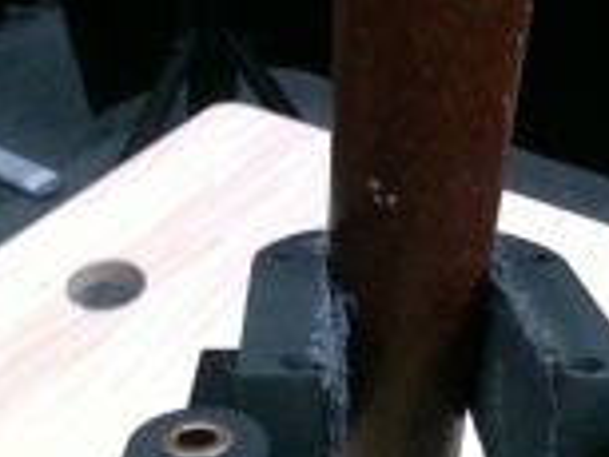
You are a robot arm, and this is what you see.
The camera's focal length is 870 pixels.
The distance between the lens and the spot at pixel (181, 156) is 67.2 centimeters.
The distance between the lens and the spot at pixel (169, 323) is 52.3 centimeters.
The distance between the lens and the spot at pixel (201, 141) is 69.1 centimeters.
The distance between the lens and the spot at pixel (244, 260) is 57.4 centimeters.
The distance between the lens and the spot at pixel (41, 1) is 251.4 centimeters.
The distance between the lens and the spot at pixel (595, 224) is 61.8 centimeters.
